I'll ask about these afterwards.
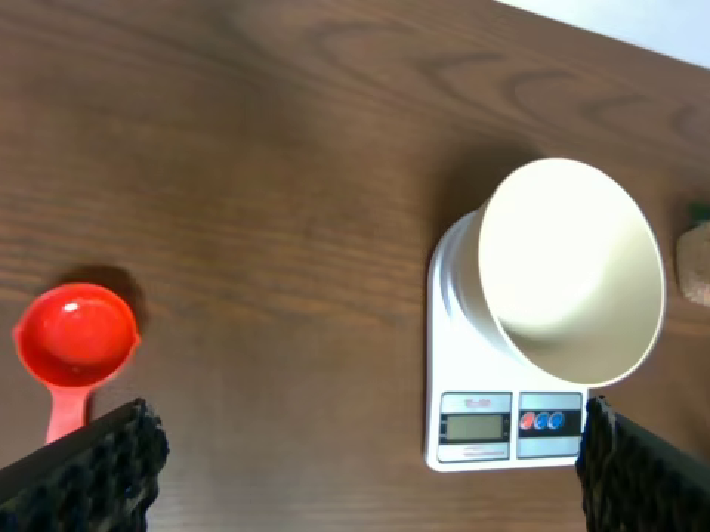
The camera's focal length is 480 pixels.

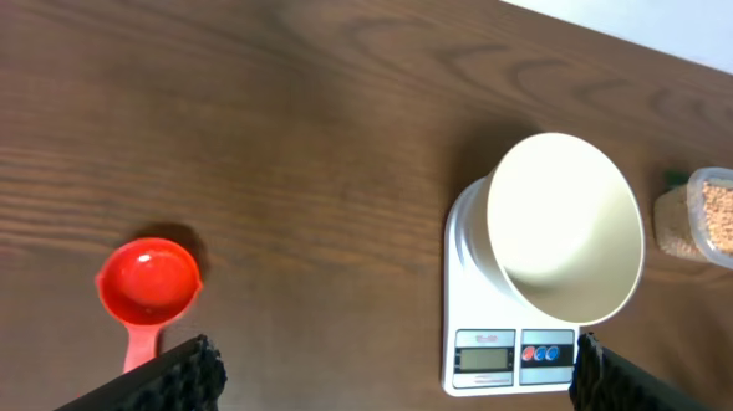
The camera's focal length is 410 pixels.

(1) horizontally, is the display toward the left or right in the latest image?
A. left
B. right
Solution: B.
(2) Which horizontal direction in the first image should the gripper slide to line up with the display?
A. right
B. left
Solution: A.
